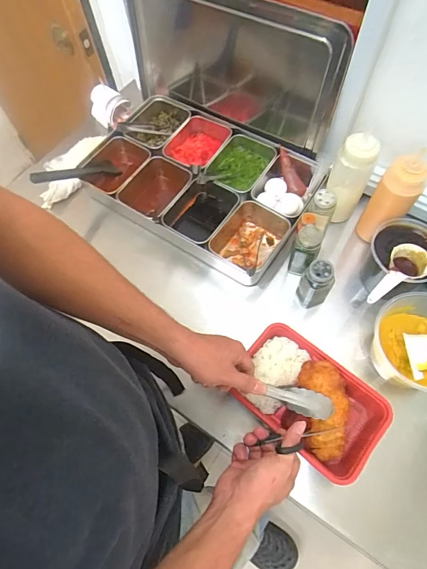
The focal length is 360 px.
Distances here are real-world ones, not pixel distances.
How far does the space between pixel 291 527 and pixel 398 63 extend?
1222mm

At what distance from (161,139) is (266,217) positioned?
0.295 meters

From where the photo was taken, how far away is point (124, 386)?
0.319 metres

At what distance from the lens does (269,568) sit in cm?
105.7

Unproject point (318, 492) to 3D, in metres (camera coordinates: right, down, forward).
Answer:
(0.148, 0.293, 0.512)

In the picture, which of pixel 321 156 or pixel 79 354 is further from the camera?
pixel 321 156

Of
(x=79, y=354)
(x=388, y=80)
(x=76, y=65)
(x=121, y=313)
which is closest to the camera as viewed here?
(x=79, y=354)

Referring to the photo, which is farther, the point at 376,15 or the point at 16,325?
the point at 376,15

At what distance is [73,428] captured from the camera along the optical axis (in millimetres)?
235

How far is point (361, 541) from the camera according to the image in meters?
0.489

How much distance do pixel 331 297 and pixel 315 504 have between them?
0.361 metres

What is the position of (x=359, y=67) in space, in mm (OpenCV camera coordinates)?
(237, -354, 594)

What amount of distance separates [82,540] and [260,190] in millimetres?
600

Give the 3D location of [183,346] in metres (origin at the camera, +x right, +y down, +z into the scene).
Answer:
(-0.035, 0.074, 0.435)

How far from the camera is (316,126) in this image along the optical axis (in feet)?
2.448

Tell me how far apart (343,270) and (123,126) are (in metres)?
0.531

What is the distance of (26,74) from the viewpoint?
1.212 m

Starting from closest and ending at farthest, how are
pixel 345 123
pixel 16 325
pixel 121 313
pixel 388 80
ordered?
pixel 16 325 → pixel 121 313 → pixel 388 80 → pixel 345 123

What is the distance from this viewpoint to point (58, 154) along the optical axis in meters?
0.801

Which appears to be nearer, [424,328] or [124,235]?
[424,328]

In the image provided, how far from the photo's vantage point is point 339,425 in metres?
0.510

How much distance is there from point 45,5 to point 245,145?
610mm

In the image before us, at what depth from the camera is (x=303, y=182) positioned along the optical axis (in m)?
0.708
